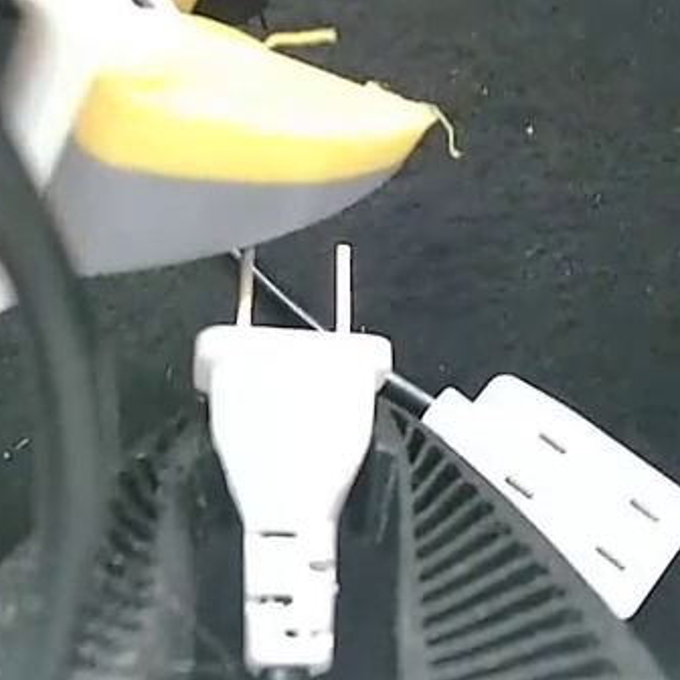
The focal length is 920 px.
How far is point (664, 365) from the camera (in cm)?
21.5
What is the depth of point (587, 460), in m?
0.189
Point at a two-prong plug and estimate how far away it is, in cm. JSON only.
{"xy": [288, 498], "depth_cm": 11.5}
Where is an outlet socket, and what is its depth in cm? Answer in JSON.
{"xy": [569, 490], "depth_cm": 18.6}
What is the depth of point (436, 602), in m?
0.092
